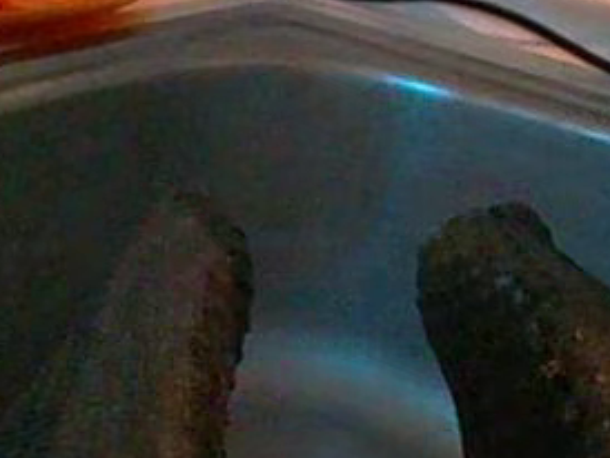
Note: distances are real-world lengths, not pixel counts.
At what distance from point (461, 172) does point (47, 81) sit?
7.38 inches

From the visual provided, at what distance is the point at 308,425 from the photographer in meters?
0.437

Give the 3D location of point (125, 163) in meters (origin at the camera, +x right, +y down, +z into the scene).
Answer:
(-0.075, -0.027, 0.365)

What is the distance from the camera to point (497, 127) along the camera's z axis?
0.398 metres

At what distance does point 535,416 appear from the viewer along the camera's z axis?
0.247 ft

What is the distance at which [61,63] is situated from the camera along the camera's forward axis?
347 millimetres

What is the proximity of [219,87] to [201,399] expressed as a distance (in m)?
0.333

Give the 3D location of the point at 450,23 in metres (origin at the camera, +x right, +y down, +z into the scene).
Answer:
(0.079, -0.113, 0.482)

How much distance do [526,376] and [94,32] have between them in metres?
0.340

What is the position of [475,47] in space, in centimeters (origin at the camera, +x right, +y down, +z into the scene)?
(8.7, -9.4, 45.8)

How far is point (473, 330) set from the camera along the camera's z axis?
0.090 m

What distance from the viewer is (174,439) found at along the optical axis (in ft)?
0.211

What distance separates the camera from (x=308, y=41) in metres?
0.428

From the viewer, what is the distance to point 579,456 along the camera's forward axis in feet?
0.223

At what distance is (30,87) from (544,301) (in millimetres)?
283

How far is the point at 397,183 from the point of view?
0.417 metres

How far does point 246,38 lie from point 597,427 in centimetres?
36.9
